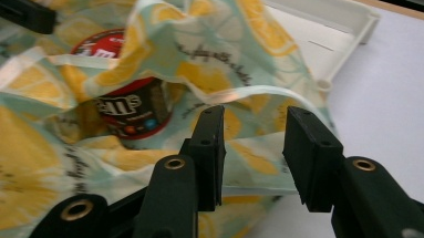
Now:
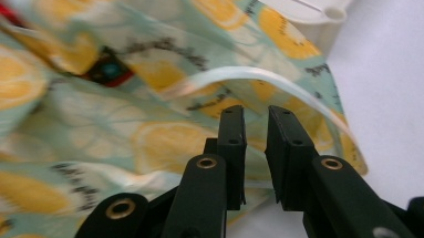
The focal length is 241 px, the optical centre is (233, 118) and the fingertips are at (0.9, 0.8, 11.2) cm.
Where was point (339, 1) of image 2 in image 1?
[326, 74]
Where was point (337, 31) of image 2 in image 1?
[325, 97]
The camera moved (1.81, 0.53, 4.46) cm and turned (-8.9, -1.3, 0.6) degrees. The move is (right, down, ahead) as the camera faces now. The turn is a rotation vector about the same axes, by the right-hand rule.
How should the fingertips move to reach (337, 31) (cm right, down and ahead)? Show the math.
In image 1: (325, 97)
Lens distortion: small
Without the rotation = (325, 97) rotated by (8.9, 1.3, -0.6) degrees = (333, 57)
Shift in y = 57 - 31 = 26 px
Pixels from centre = 57 - 118 = -61 px
Depth = (focal length * move down - pixels from centre * move ahead) / shift = (241 * 0.53 - (-61) * 4.46) / 26 = (127.73 - (-272.06)) / 26 = 399.79 / 26 = 15.4 cm
Right of the camera = (x - centre x) * depth / focal length = (337 - 233) * 15.4 / 241 = 6.6 cm
Down from the camera = (y - centre y) * depth / focal length = (31 - 118) * 15.4 / 241 = -5.6 cm
Offset = (right, down, depth) - fingertips = (6.6, -5.6, 15.4) - (0.9, 0.8, 11.2) = (5.7, -6.4, 4.2) cm
Would closing now pinch that exact spot? no
